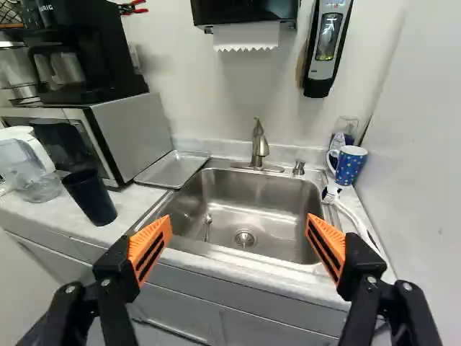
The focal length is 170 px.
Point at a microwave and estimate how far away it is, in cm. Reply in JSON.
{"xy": [126, 133], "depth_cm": 65.9}
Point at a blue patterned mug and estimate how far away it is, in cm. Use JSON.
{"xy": [349, 165], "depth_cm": 62.8}
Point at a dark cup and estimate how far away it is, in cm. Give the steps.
Position in the image: (89, 198)
Edges: (76, 171), (108, 224)
Span in pixels = √((108 - 76)² + (224 - 171)²) = 62 px
True span ≈ 17.8 cm
Depth = focal length · true span / span in pixels = 170 · 17.8 / 62 = 48.8 cm
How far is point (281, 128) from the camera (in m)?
0.790
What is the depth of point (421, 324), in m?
0.079
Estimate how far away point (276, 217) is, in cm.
80.2
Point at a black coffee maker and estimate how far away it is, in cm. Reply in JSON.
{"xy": [75, 42], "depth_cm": 51.7}
